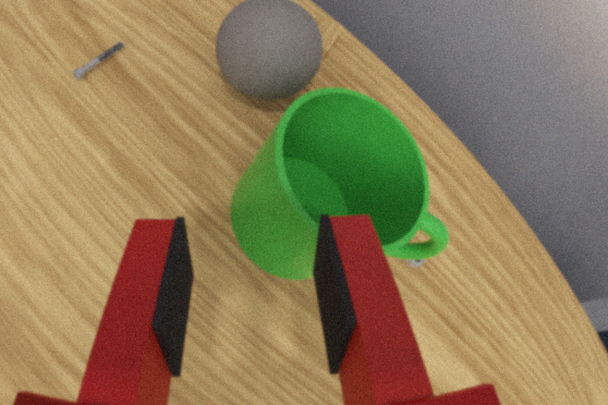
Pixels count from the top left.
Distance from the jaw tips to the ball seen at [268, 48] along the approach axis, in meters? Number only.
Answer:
0.119
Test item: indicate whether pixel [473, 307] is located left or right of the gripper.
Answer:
right
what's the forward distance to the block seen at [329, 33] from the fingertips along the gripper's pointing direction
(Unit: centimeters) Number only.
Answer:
21.1
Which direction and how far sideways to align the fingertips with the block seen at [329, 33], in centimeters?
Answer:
right: 6.2
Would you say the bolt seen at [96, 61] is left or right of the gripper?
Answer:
left
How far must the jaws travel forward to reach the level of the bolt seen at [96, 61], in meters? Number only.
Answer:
0.144
